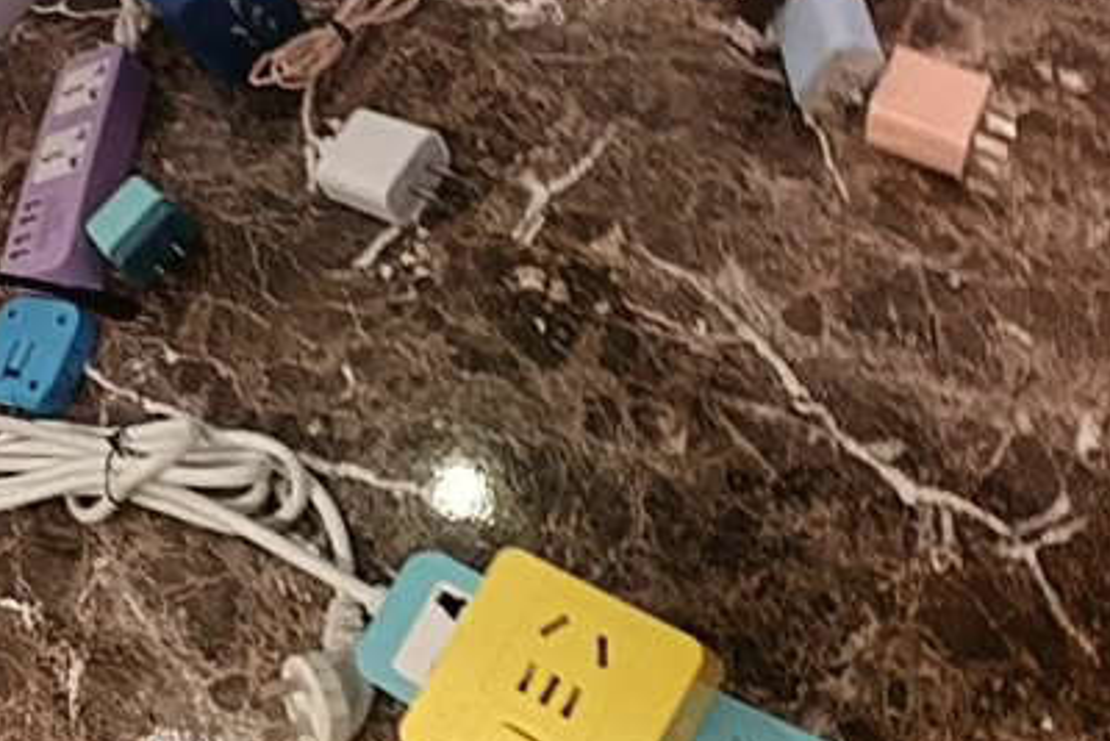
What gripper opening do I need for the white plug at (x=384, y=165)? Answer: Something like 0.05 metres.
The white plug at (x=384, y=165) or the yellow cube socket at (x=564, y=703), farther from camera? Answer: Probably the white plug.
